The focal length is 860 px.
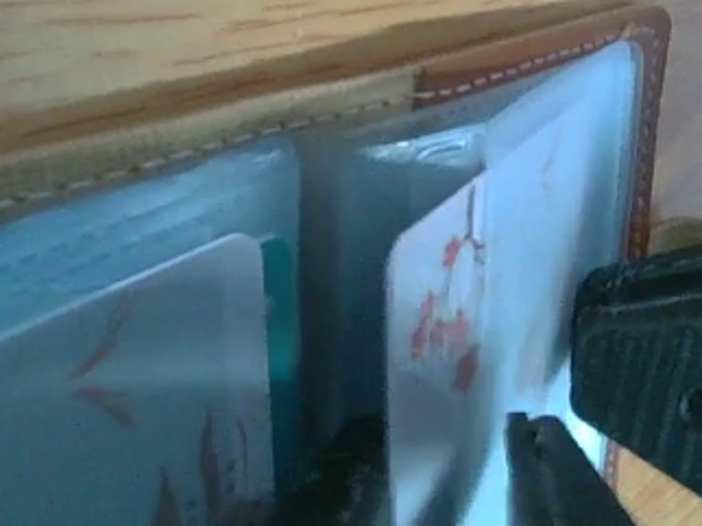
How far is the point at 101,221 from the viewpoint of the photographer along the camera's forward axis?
7.4cm

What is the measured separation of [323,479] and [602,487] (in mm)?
25

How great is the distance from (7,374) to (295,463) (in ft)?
0.11

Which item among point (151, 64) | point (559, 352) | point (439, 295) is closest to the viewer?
point (151, 64)

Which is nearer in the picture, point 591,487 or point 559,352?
point 591,487

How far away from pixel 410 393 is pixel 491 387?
0.02 m

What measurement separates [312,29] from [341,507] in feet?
0.14

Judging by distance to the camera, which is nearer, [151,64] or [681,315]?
[151,64]

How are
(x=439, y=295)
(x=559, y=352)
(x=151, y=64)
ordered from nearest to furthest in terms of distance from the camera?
(x=151, y=64)
(x=439, y=295)
(x=559, y=352)

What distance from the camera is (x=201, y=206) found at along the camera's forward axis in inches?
3.18

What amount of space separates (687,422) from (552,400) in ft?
0.07

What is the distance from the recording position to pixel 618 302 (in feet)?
0.40

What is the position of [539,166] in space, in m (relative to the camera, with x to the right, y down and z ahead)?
(0.024, -0.012, 0.108)

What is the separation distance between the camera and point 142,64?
0.231 ft

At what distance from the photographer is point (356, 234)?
0.09 m

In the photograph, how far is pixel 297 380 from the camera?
96mm

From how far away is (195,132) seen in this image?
0.08 metres

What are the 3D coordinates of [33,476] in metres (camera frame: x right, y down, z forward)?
(-0.026, 0.017, 0.075)

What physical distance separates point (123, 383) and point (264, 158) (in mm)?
24

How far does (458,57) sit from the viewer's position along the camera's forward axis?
0.318 ft

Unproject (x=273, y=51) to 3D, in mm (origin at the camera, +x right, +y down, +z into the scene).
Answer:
(-7, -20, 79)

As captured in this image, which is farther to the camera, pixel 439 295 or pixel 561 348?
pixel 561 348

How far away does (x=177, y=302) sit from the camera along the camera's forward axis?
8.2 centimetres
